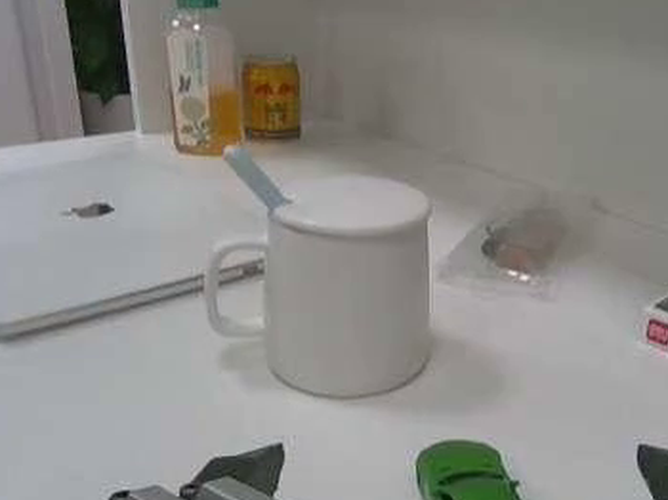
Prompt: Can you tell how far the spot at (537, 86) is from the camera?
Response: 69.9 centimeters

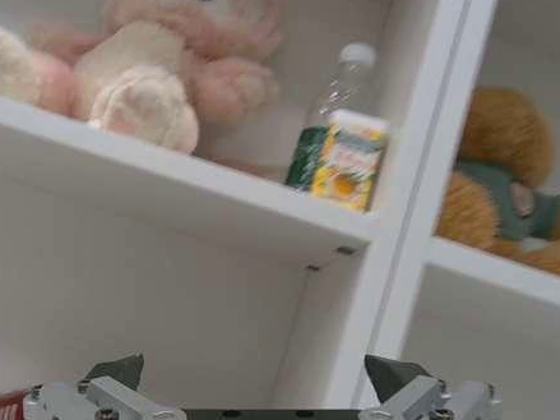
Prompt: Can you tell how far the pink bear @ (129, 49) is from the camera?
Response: 45.6 centimeters

